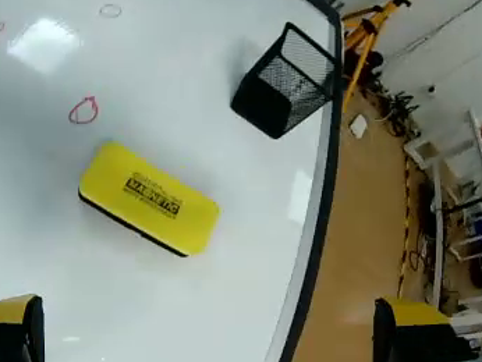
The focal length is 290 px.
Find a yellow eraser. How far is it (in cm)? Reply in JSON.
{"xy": [123, 185], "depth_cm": 21.4}
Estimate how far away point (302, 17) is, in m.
0.511
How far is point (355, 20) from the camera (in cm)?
167.7
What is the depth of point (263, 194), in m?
0.302
